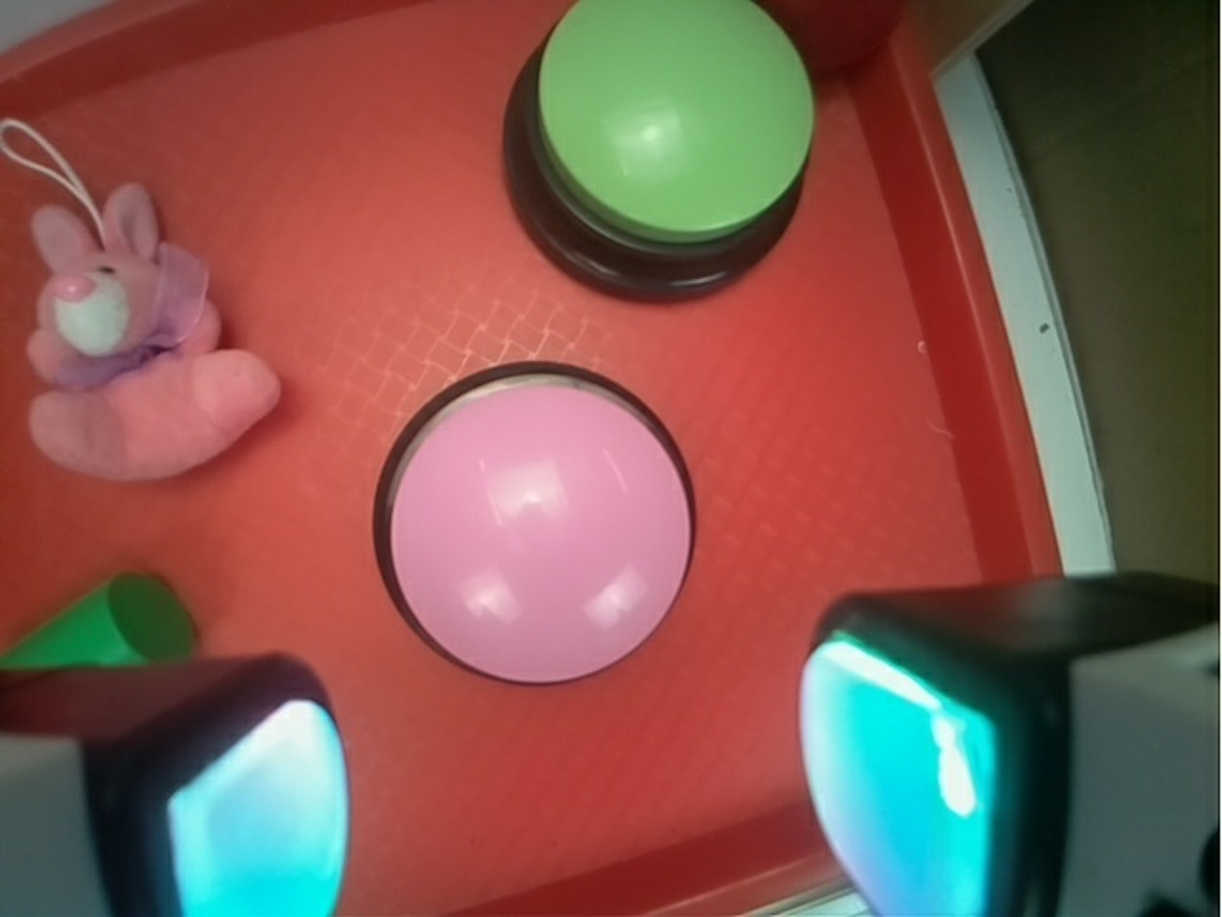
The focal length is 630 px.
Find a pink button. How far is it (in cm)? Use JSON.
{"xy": [537, 520], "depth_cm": 15.0}
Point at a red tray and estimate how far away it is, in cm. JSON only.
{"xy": [312, 142], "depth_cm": 17.9}
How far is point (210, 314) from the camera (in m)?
0.161
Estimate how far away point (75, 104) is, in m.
0.172
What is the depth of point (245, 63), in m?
0.177
